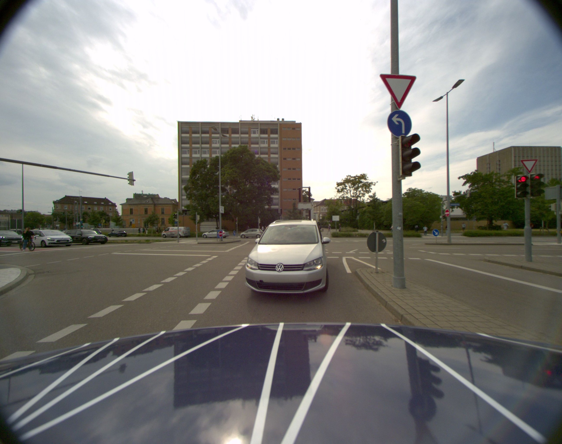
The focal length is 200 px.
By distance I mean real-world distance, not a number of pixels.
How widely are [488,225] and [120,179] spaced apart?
58906mm

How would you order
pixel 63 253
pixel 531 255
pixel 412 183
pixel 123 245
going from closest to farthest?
pixel 412 183 → pixel 531 255 → pixel 63 253 → pixel 123 245

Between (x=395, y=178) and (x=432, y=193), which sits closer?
(x=395, y=178)

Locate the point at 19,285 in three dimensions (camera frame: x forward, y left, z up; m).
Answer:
(6.05, 8.05, -1.87)

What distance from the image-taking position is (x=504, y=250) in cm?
1257

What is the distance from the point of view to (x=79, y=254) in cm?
1281

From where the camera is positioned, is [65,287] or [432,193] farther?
[432,193]

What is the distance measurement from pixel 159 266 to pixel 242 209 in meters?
33.3

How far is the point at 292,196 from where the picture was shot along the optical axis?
69.8 meters

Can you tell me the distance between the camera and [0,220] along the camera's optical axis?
137ft

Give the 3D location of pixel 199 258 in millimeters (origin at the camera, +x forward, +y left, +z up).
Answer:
(10403, 4363, -1788)

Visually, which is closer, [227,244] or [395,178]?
[395,178]

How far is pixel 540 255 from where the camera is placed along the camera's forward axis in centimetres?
1017

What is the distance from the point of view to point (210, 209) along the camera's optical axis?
4174cm

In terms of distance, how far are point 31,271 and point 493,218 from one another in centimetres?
6239

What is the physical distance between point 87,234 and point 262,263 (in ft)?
91.7

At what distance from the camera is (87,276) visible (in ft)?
23.7

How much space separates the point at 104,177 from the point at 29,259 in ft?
21.2

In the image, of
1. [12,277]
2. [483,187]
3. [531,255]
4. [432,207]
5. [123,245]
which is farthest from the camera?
[483,187]

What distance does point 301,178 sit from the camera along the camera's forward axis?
230 feet

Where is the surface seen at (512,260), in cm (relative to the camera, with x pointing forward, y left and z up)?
(876, -1024, -160)

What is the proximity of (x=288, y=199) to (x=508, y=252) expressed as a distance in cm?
6032

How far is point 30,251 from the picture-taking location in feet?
47.9
